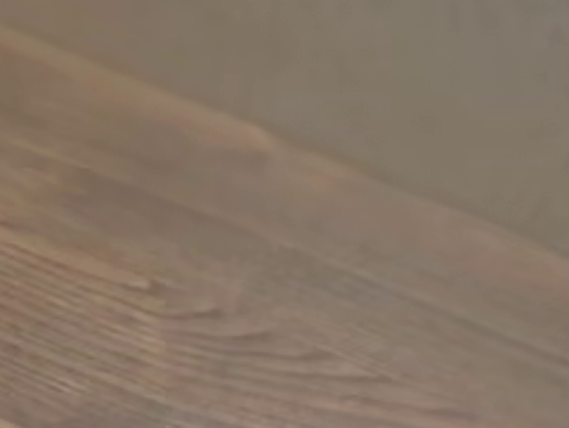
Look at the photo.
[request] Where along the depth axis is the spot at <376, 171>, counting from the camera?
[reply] 63.7 cm
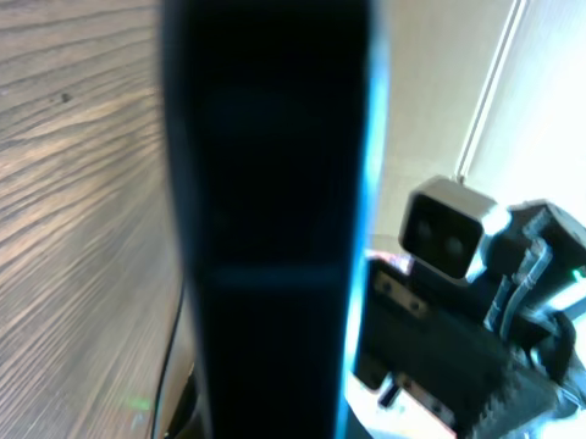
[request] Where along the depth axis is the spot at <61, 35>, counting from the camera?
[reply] 16.0 cm
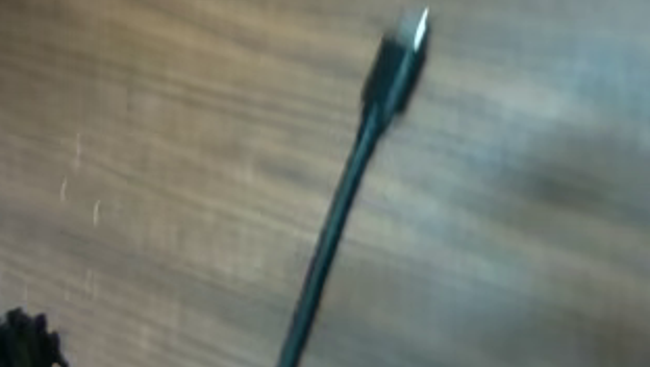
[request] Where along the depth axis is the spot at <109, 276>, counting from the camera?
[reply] 20.0 cm
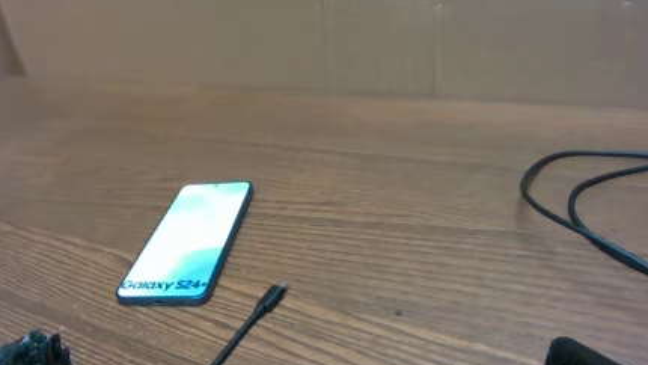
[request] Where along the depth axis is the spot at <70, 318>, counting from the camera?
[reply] 36.0 cm
